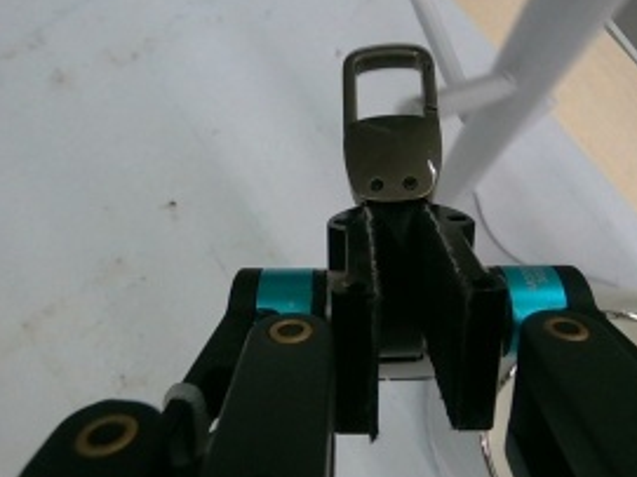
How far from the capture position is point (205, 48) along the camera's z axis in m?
0.36

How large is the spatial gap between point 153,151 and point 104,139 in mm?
36

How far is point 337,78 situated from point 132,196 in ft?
0.53

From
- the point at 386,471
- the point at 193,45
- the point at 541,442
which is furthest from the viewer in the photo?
the point at 193,45

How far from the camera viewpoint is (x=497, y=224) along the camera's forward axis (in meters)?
0.33

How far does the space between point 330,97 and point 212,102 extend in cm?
8.1

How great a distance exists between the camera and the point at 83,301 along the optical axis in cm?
33.2

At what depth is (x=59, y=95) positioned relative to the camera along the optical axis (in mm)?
362

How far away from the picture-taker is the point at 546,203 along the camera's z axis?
1.083 feet

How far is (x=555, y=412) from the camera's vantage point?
6.0 centimetres

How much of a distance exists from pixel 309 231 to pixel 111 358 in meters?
0.15

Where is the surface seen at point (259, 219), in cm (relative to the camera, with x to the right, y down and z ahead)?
(-3.8, -1.2, 33.7)

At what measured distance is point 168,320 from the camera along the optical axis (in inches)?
12.87

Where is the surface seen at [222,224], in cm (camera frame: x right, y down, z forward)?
(-6.2, -0.9, 33.7)

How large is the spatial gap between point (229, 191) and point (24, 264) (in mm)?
140

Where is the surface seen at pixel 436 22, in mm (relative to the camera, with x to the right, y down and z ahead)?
(81, -149, 345)

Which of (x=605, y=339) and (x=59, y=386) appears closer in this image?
(x=605, y=339)

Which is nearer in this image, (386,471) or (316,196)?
(386,471)

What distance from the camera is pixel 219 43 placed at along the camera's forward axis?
1.195 feet

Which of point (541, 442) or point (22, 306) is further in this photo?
point (22, 306)

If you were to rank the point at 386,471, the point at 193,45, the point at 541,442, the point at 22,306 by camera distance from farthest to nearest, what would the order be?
the point at 193,45
the point at 22,306
the point at 386,471
the point at 541,442

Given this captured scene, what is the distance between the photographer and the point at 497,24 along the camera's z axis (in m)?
0.36

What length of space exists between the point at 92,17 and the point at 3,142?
109mm
